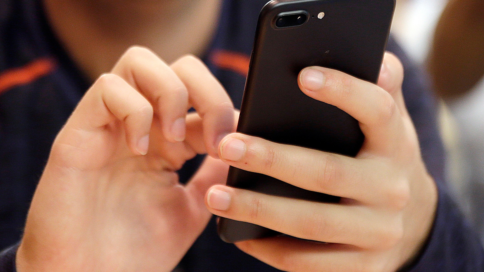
The real-world distance between the dual camera module at (294, 19) and the spot at (388, 195) is approximately 14 cm.
Between the spot at (214, 196) and the spot at (368, 71), the distance is 13 cm.
The distance between the lens and the dual camera module is 29 cm.
Seen from the camera, the spot at (214, 196) lies at a depth of 31 cm.
The depth of the spot at (368, 71) is 32 cm.
The spot at (300, 42) appears at a camera distance of 29 cm.
Along the camera's viewing axis, the spot at (388, 195) is 33 cm out.
